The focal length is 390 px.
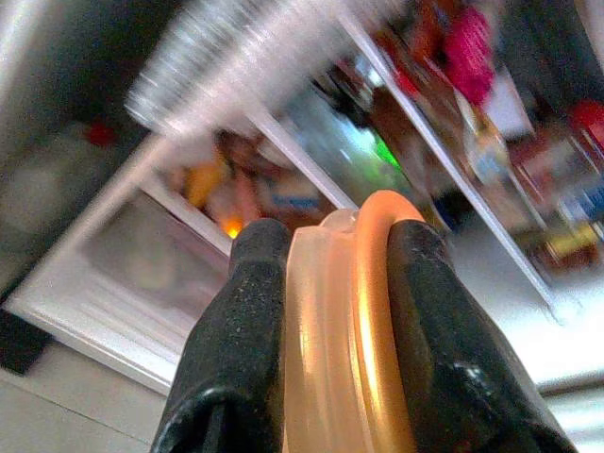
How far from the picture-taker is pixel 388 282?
80 mm

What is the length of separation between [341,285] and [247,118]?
17.34 inches

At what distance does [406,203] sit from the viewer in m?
0.113

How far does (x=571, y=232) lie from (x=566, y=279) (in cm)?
10.5

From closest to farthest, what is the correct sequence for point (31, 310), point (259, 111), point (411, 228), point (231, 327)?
point (231, 327) → point (411, 228) → point (259, 111) → point (31, 310)

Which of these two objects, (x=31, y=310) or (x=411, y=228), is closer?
(x=411, y=228)

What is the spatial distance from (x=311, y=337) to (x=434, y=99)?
0.418m

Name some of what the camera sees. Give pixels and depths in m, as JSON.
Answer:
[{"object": "container", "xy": [343, 331], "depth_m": 0.075}]

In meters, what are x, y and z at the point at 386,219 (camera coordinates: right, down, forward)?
(0.021, -0.001, 0.100)

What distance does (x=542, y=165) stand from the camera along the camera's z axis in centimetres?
49.6

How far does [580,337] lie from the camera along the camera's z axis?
0.583 metres

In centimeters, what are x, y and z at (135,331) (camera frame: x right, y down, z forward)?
(-35.1, 22.1, 78.2)

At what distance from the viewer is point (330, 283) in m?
0.082

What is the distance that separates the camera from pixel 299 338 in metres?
0.076

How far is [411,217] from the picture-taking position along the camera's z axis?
109mm

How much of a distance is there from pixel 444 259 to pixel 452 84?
413 mm

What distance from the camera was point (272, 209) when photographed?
67.8cm
